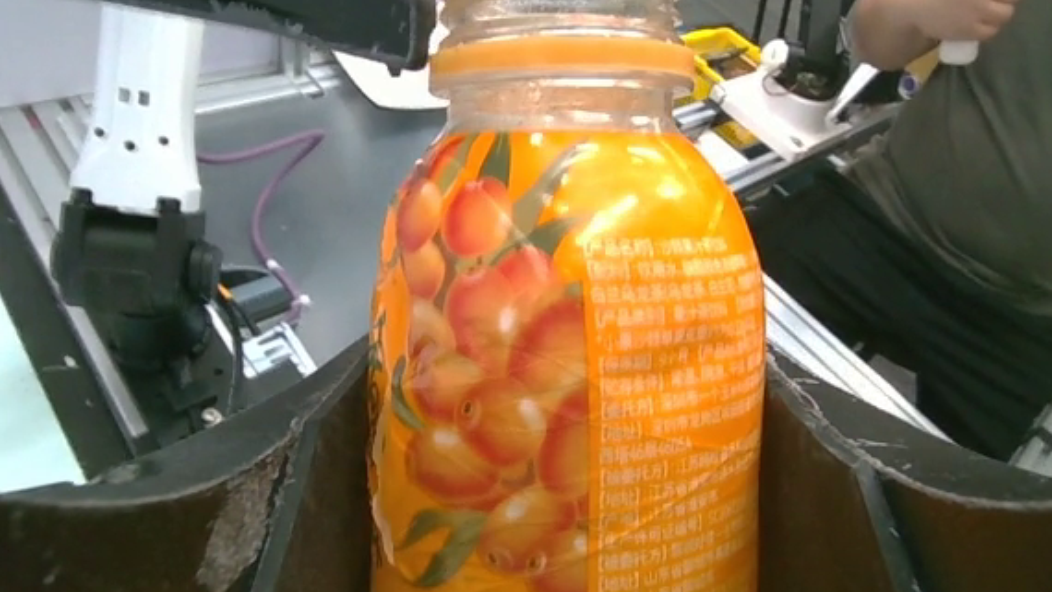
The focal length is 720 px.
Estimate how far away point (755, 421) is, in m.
0.11
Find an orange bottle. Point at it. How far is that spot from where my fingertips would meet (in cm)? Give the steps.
Where the fingertips would meet: at (565, 338), depth ≈ 14.9 cm
Orange bottle: at (571, 301), depth ≈ 9.3 cm
Ahead = object depth - fingertip depth = 9.3 - 14.9 = -5.6 cm
Right of the fingertips ≈ 0.1 cm
Down from the fingertips ≈ -1.1 cm
Straight-line distance = sqrt(ahead^2 + right^2 + down^2) = sqrt((-5.6)^2 + 0.1^2 + (-1.1)^2) = 5.7 cm
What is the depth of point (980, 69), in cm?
87.7
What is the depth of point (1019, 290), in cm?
93.2
